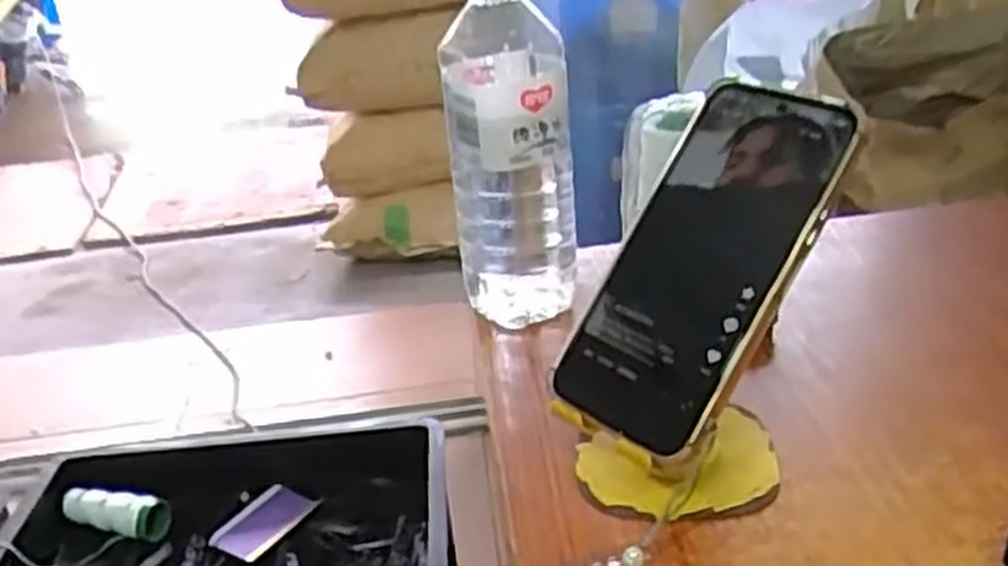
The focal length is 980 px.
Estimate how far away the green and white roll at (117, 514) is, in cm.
96.9
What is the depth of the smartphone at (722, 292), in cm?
42.6
